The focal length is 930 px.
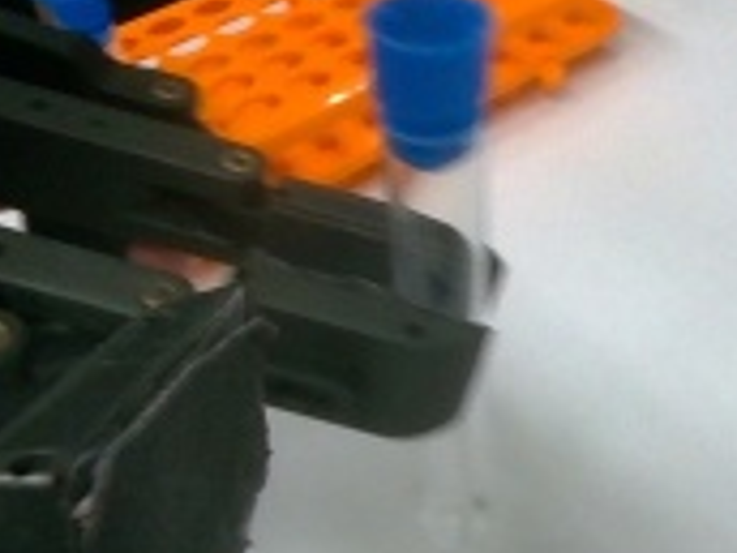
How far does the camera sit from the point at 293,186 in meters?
0.170

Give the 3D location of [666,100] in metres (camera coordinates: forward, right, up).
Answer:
(0.393, 0.130, 0.077)

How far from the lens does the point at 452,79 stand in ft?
0.366

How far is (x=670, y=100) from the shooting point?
39.3 cm

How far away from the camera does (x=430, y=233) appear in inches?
5.13

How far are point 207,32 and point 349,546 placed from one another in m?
0.240

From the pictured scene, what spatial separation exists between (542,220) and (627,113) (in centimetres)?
7.6

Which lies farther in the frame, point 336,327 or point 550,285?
point 550,285

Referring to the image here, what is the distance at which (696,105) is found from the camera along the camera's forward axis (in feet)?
1.270

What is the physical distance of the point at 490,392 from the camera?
0.985ft

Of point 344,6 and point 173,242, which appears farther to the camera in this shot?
point 344,6

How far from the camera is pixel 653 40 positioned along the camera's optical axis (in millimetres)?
430

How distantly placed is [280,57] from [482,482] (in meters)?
0.201

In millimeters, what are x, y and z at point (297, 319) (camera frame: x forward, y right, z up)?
(134, -9, -6)

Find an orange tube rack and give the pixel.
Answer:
[349,10]

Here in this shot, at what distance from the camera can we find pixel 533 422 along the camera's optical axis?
28.8cm

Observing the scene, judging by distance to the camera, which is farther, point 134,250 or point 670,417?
point 670,417

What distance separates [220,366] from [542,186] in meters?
0.302
